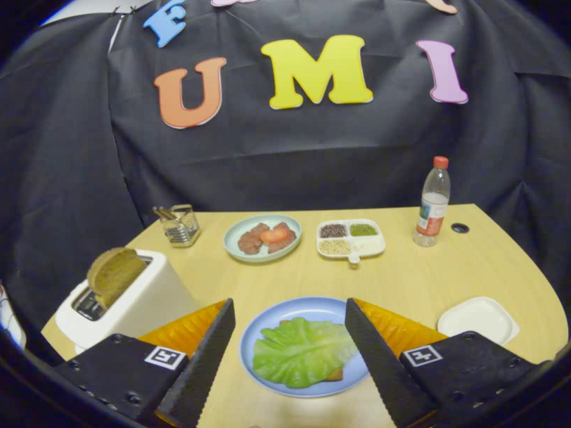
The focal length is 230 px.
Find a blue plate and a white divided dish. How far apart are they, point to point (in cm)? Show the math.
Blue plate: pixel (310, 307), depth ≈ 34.5 cm
White divided dish: pixel (366, 244), depth ≈ 50.8 cm
Offset in the image plane ≈ 16.8 cm
Depth offset = 50.8 − 34.5 = 16.3 cm
Distance = √(offset in the image plane² + depth offset²) = √(16.8² + 16.3²) = 23.4 cm
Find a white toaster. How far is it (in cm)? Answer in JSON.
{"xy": [154, 302], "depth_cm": 22.2}
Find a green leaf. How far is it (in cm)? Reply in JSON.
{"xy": [304, 348], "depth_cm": 25.4}
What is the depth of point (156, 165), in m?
0.827
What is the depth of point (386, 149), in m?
0.740
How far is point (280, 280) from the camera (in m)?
0.442
